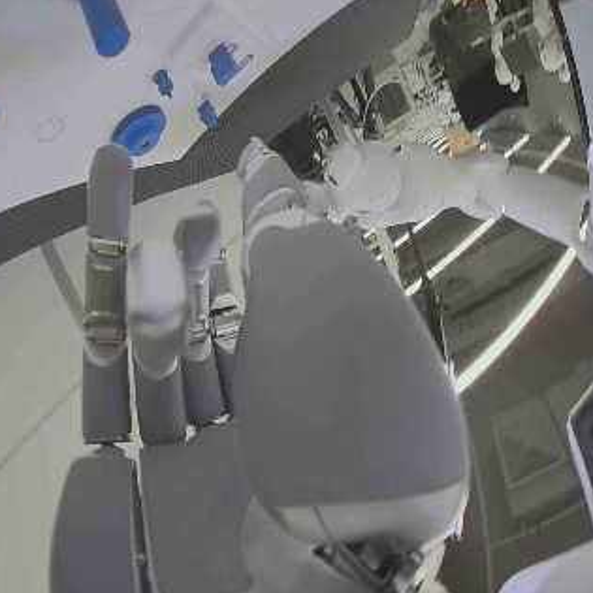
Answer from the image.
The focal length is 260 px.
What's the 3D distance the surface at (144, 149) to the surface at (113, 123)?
48 mm
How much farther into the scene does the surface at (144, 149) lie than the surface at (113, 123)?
48 mm
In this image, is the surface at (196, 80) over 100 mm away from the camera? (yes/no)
Yes
